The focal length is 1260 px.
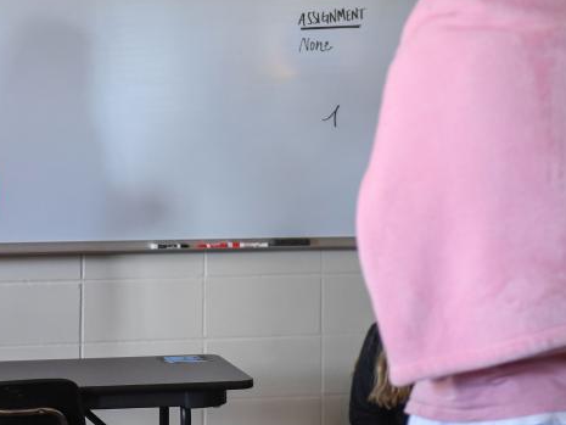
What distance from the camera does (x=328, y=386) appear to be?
4.48 m

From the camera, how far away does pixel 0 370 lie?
3134 millimetres

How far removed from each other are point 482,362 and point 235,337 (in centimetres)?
318

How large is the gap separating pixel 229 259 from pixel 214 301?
15cm

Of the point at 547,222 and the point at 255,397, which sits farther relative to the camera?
the point at 255,397

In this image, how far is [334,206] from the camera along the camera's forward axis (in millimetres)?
4409

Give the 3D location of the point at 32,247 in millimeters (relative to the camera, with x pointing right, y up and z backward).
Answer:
(-831, -117, -4175)

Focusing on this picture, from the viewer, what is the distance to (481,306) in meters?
1.25

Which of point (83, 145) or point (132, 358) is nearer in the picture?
point (132, 358)

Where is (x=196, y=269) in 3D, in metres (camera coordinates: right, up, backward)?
(-0.30, -0.20, -4.33)

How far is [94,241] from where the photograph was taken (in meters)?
4.23

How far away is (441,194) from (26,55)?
10.2ft

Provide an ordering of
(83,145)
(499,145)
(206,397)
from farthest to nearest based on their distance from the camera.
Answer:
(83,145)
(206,397)
(499,145)

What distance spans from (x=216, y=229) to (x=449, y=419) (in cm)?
305

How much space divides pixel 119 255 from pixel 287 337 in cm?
66

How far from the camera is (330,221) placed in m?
4.41

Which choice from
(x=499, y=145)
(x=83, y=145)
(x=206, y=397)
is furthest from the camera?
(x=83, y=145)

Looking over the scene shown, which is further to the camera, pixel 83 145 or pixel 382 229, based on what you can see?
pixel 83 145

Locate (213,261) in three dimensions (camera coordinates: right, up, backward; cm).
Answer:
(-24, -17, -434)

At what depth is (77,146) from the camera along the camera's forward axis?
4.20 meters

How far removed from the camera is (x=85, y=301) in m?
4.25

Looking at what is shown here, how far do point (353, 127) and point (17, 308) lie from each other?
4.28 ft

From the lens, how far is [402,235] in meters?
1.26
